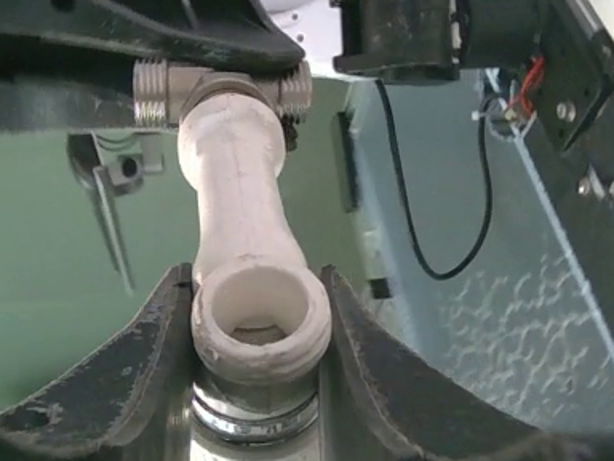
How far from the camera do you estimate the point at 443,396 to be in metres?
0.083

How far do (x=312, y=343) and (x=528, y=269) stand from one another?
484 millimetres

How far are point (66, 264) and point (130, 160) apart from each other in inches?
29.16

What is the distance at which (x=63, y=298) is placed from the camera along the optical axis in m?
1.698

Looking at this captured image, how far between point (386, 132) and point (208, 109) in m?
0.724

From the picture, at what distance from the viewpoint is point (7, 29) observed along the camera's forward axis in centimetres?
21.3

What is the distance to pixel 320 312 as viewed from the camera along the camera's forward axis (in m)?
0.117

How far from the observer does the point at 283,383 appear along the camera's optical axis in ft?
0.385

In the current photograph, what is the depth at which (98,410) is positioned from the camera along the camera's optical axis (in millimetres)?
75

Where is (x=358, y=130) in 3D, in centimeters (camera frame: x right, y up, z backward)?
(7.4, 14.6, -100.5)

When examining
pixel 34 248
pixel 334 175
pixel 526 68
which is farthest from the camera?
pixel 34 248

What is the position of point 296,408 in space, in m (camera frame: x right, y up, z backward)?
(-0.002, -0.031, -0.122)

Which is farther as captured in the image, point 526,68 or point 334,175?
point 334,175

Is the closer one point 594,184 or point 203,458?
point 203,458

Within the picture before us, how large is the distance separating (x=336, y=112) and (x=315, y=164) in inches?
4.56

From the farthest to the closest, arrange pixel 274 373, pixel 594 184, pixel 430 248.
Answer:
pixel 430 248 → pixel 594 184 → pixel 274 373

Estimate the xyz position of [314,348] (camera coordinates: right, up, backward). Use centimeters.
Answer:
(0.1, -1.9, -11.5)

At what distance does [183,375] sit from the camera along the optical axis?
94mm

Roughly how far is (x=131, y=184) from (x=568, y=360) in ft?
2.143

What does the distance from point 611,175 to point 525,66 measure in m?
0.111

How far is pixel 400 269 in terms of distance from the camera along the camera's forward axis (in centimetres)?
87.0

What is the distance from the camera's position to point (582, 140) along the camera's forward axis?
480mm
